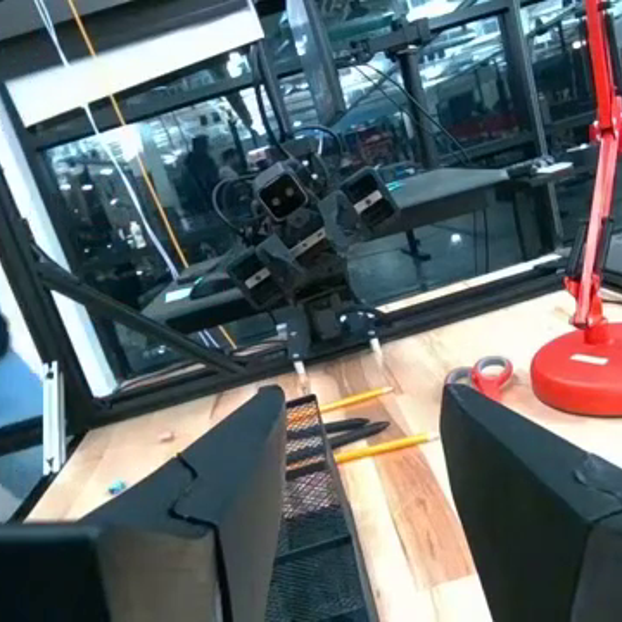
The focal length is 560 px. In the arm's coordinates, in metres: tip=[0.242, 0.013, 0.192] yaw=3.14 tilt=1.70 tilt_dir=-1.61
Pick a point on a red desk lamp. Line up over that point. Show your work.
Red desk lamp: pixel (600, 377)
Where the gripper would land: below the picture
Offset right in the picture ≈ 0.189 m
Offset up in the picture ≈ 0.345 m
Picture right, in the arm's axes = (cos(yaw), sin(yaw)) = (cos(3.14), sin(3.14)) = (-1.000, 0.002)
Picture up, in the arm's axes = (-sin(yaw), cos(yaw)) = (-0.002, -1.000)
Move = offset right * picture right + offset up * picture up = 0.189 * (-1.000, 0.002) + 0.345 * (-0.002, -1.000) = (-0.190, -0.345) m
New position = tip + move = (0.242, 0.013) + (-0.190, -0.345) = (0.052, -0.332) m
Distance to move = sqrt((-0.190)^2 + (-0.345)^2) = 0.394 m
Already lined up (within 0.02 m)? 0.394 >= 0.02, so no
